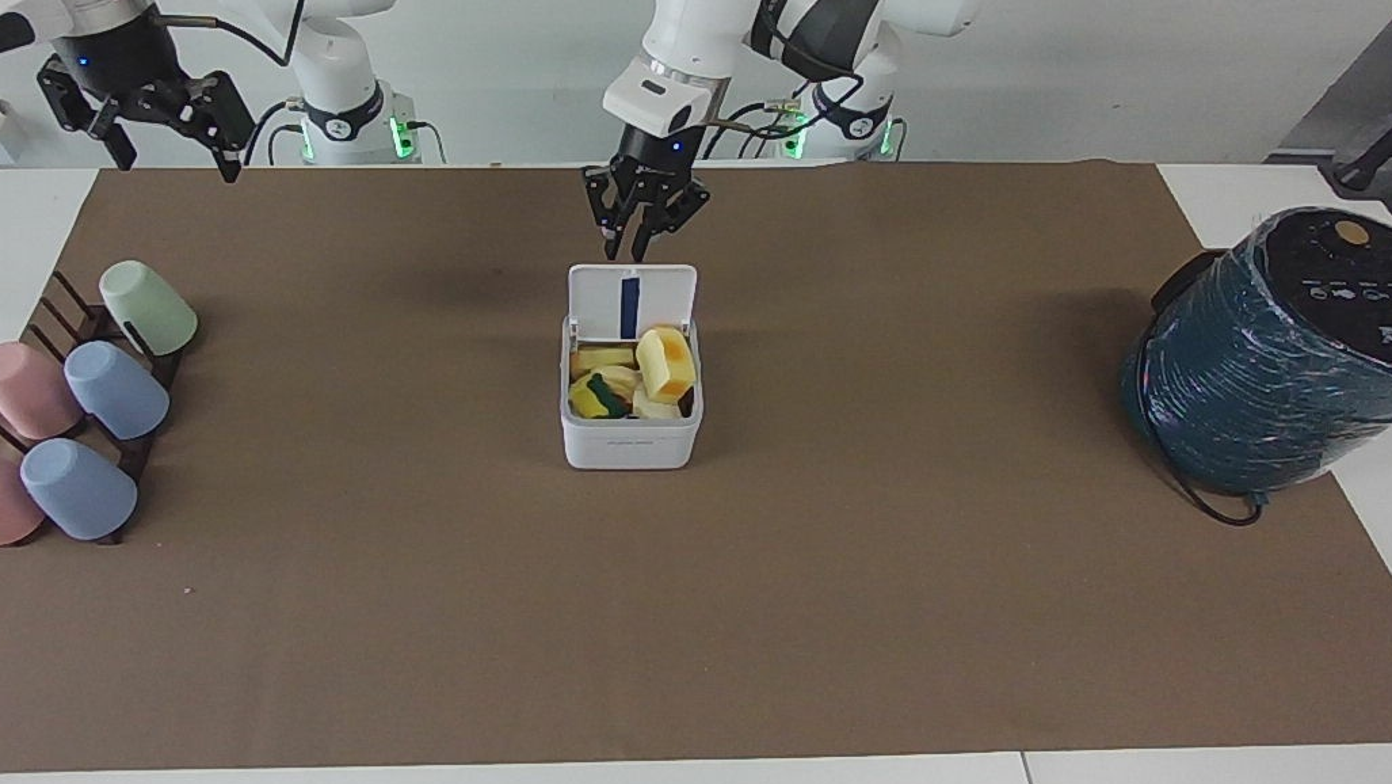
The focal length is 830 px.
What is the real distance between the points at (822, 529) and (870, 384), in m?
0.21
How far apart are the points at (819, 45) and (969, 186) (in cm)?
61.3
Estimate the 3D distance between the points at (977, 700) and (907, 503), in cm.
20.9
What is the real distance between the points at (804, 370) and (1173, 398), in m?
0.40
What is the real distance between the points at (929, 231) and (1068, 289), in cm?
19.6
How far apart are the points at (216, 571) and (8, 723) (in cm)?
21.4
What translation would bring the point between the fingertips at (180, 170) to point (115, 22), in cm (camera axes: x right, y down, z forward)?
3.9, -6.8, -16.1
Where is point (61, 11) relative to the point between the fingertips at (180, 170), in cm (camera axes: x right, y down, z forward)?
1.8, -6.7, -18.4
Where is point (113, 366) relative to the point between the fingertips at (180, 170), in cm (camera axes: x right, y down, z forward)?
-16.1, 17.7, 17.3
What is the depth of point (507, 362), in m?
1.04
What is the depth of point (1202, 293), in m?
0.90
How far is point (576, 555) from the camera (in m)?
0.90
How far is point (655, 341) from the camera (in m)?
0.92
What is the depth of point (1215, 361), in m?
0.87
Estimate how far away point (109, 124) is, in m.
0.65
